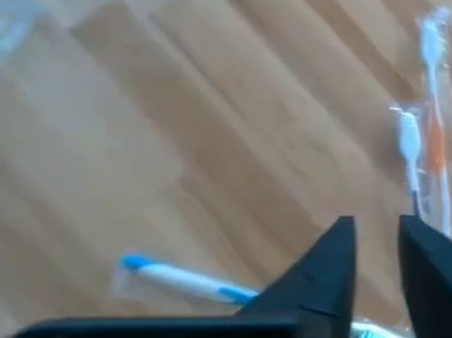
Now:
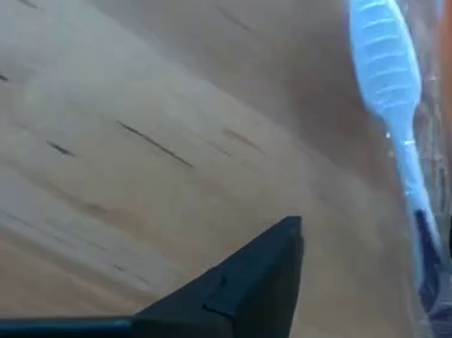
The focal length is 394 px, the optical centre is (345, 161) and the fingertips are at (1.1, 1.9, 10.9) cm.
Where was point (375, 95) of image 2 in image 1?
[404, 150]
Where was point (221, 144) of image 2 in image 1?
[347, 156]
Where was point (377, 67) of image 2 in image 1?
[406, 141]
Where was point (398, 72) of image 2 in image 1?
[413, 141]
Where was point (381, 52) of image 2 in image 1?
[408, 136]
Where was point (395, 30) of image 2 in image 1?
[414, 130]
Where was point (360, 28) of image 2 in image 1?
[403, 127]
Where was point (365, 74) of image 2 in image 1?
[402, 142]
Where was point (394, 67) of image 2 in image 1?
[412, 139]
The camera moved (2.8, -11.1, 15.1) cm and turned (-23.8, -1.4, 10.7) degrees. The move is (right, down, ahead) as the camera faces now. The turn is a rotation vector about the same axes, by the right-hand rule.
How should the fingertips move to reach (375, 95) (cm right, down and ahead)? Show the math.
Match in image 1: (404, 150)
Lens distortion: small
Corrected for the turn = (404, 150) rotated by (23.8, 1.4, -10.7) degrees = (401, -39)
Shift in y = -39 - 95 = -134 px
Pixels from centre = -39 - 161 = -200 px
Depth = (focal length * move down - pixels from centre * move ahead) / shift = (394 * (-11.1) - (-200) * 15.1) / (-134) = (-4373.4 - (-3020)) / (-134) = -1353.4 / (-134) = 10.1 cm
Right of the camera = (x - centre x) * depth / focal length = (375 - 345) * 10.1 / 394 = 0.8 cm
Down from the camera = (y - centre y) * depth / focal length = (95 - 161) * 10.1 / 394 = -1.7 cm
From the fingertips = (right, down, depth) - fingertips = (0.8, -1.7, 10.1) - (1.1, 1.9, 10.9) = (-0.3, -3.6, -0.8) cm
Would closing now pinch that exact spot? no
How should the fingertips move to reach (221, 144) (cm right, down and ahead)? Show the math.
Match in image 1: (347, 156)
Lens distortion: small
Corrected for the turn = (347, 156) rotated by (23.8, 1.4, -10.7) degrees = (340, -19)
Shift in y = -19 - 144 = -163 px
Pixels from centre = -19 - 161 = -180 px
Depth = (focal length * move down - pixels from centre * move ahead) / shift = (394 * (-11.1) - (-180) * 15.1) / (-163) = (-4373.4 - (-2718)) / (-163) = -1655.4 / (-163) = 10.2 cm
Right of the camera = (x - centre x) * depth / focal length = (221 - 345) * 10.2 / 394 = -3.2 cm
Down from the camera = (y - centre y) * depth / focal length = (144 - 161) * 10.2 / 394 = -0.4 cm
From the fingertips = (right, down, depth) - fingertips = (-3.2, -0.4, 10.2) - (1.1, 1.9, 10.9) = (-4.3, -2.3, -0.7) cm
Would closing now pinch that exact spot? no
